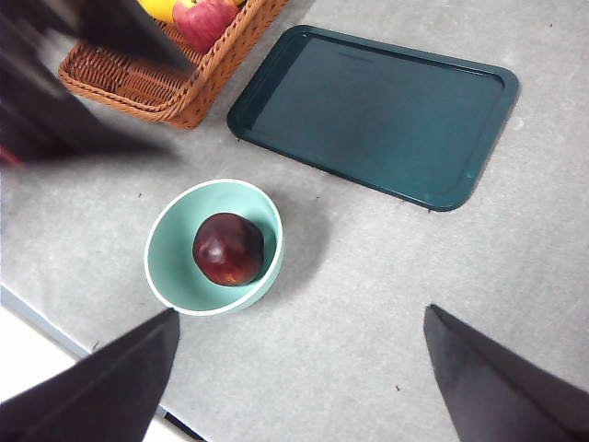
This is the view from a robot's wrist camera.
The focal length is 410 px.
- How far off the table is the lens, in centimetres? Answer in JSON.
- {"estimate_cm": 34.6}
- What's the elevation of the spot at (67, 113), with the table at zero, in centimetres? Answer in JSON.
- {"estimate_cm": 20.5}
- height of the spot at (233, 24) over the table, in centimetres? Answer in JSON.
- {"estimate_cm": 6.2}
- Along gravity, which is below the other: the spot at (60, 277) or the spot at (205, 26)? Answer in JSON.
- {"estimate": "spot at (60, 277)"}
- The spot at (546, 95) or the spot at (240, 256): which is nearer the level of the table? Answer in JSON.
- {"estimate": "spot at (546, 95)"}
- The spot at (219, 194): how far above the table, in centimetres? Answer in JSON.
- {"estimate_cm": 3.8}
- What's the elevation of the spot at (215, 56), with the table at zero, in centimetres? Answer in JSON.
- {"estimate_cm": 6.3}
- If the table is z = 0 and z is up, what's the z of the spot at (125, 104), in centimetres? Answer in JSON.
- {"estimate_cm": 6.4}
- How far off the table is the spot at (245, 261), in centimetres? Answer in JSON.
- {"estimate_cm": 4.3}
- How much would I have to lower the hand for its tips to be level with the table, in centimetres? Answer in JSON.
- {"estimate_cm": 22.5}
